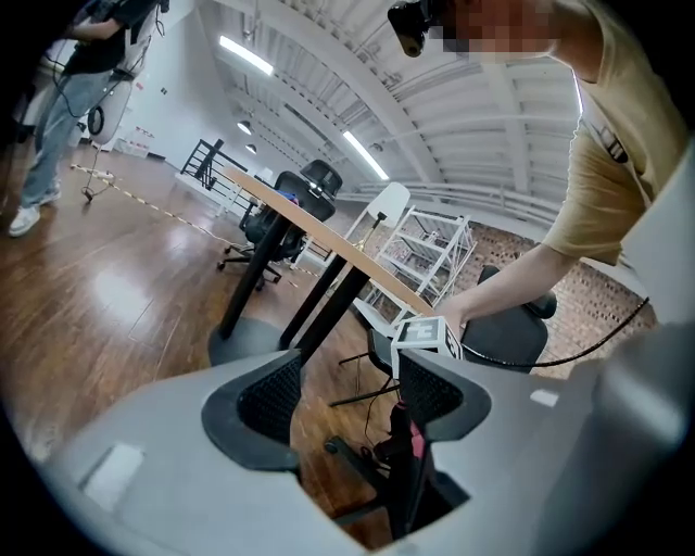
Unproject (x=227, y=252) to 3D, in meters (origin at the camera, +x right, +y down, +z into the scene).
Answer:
(-1.242, -0.193, 1.436)

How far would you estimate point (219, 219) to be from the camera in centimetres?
207.3

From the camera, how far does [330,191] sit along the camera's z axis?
1143mm

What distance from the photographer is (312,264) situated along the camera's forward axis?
141.91 inches

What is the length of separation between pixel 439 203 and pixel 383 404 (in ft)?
10.920

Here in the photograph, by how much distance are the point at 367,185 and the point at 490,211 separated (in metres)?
3.135

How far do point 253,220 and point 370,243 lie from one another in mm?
2982

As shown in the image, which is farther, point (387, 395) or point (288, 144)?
point (288, 144)

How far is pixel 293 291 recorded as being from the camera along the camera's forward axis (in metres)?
1.787

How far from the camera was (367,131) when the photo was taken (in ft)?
8.849

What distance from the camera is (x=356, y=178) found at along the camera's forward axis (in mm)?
4710

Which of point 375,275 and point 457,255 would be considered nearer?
point 375,275

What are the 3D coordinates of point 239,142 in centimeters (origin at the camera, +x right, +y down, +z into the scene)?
(-343.0, -400.7, 372.4)

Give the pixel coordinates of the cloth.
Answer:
(415, 440)

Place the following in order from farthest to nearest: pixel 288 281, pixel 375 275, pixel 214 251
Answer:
pixel 288 281 > pixel 214 251 > pixel 375 275

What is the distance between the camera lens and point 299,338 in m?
1.143

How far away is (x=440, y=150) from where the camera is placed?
2095 mm

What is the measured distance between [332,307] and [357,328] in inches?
63.51
